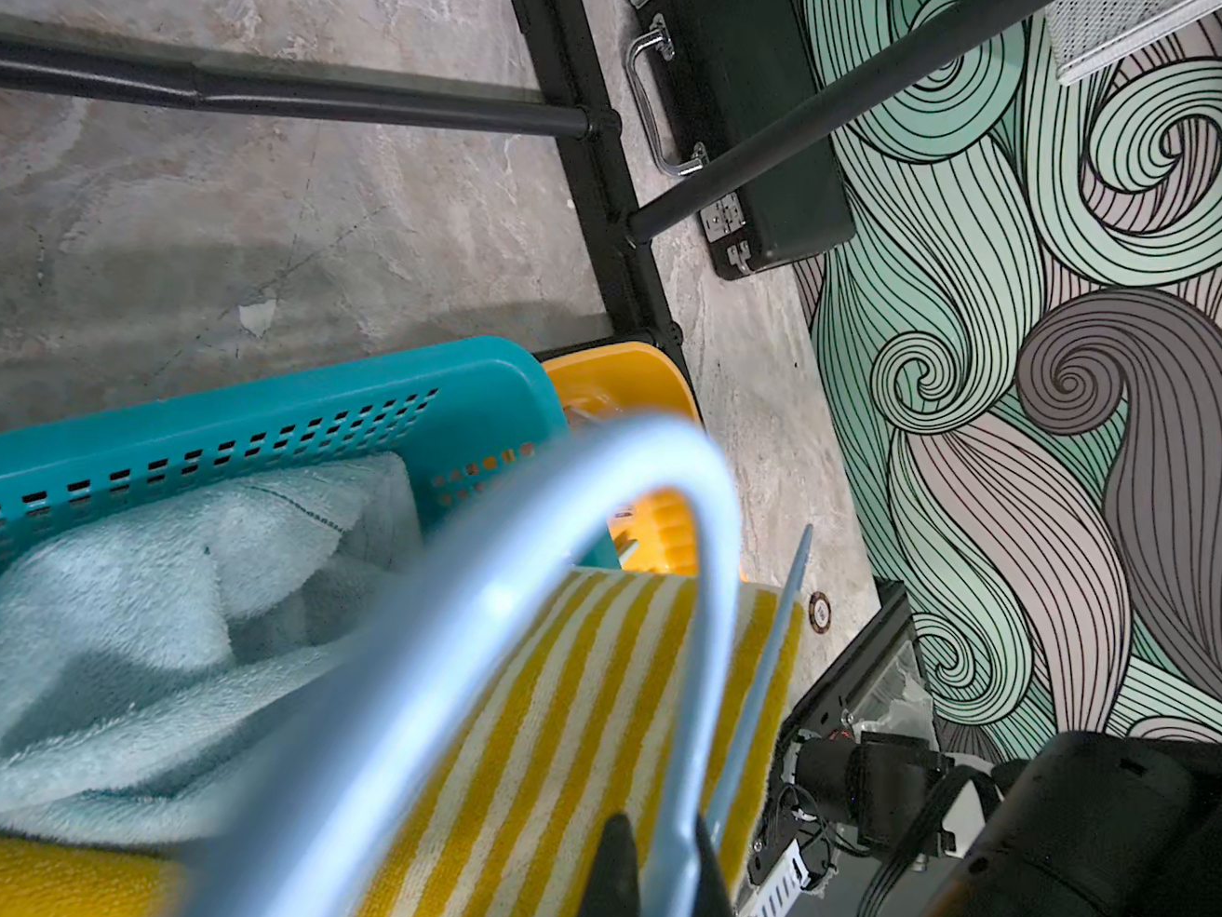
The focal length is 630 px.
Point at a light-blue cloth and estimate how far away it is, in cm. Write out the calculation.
Pixel: (79, 718)
Edge pixels: (74, 530), (171, 842)
Span in the image = sqrt((171 - 74)^2 + (842 - 530)^2) = 327 px
Real span: about 9.3 cm
Distance = focal length * real span / span in the image = 630 * 9.3 / 327 = 17.9 cm
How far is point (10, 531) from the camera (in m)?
0.20
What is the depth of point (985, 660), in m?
0.77
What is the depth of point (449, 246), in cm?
40.3
